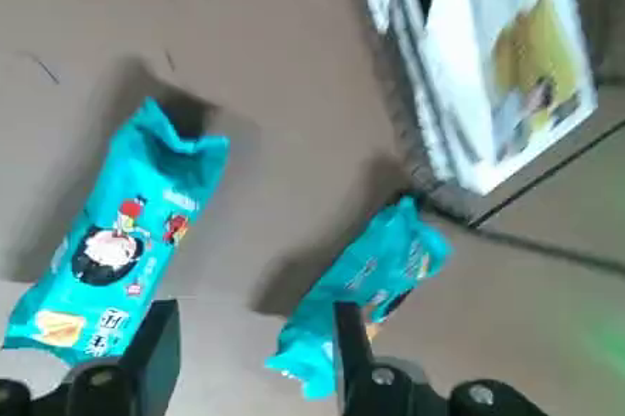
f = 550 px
Input: which way to nudge the arm for the teal packet at (84, 310), left or right
(A) left
(B) right
Output: A
Input: Along the direction of approach, how far does the teal packet at (84, 310) lie ahead of the tips?
(A) 15.4 cm
(B) 8.1 cm
Output: B
